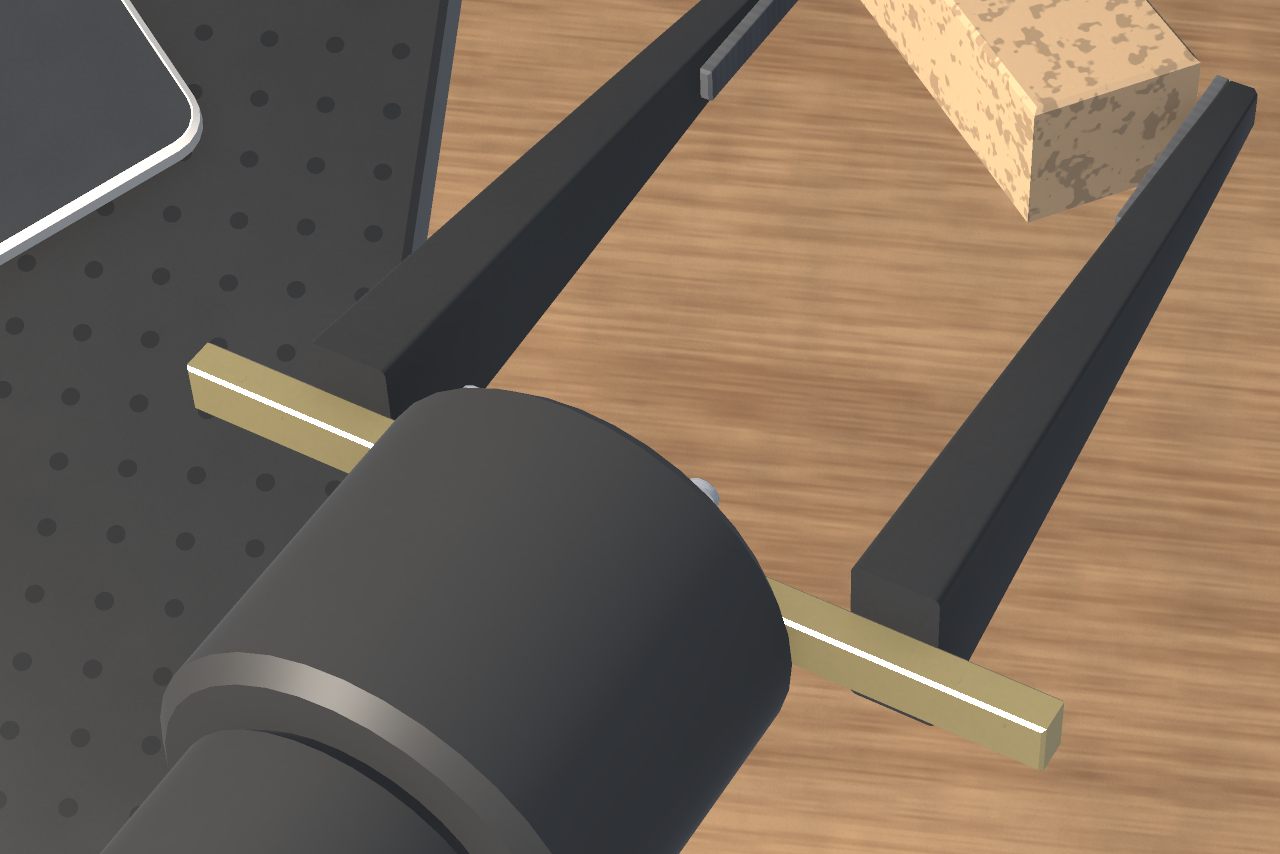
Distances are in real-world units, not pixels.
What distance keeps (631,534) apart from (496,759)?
36 millimetres

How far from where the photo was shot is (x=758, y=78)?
186.7 centimetres

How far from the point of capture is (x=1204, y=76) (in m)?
1.86

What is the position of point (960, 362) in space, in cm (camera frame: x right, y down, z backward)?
(17.5, -3.5, -180.6)

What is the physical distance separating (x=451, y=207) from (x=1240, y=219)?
43.9 centimetres

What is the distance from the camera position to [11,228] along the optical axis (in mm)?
805

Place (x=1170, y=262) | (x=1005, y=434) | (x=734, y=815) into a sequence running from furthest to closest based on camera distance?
(x=734, y=815), (x=1170, y=262), (x=1005, y=434)

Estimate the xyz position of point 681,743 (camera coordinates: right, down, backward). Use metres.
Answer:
(0.005, 0.039, -0.405)

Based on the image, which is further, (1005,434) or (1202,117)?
(1202,117)

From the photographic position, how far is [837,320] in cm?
181.5

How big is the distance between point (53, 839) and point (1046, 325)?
1.236ft

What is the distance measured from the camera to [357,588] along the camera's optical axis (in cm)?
39.7

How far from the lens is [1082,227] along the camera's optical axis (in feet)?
6.01

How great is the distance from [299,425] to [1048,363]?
0.10m

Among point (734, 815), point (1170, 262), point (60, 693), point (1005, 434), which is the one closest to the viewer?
point (1005, 434)

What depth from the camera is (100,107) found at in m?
0.81

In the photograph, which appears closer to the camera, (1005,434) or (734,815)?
(1005,434)

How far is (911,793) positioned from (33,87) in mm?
990

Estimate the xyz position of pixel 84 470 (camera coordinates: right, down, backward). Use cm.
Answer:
(-13.3, 1.0, -79.1)

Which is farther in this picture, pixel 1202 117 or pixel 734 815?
pixel 734 815

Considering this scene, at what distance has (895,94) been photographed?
1863 mm

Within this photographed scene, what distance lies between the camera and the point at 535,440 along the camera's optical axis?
1.350 ft

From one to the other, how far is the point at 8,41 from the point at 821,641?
1.490 ft
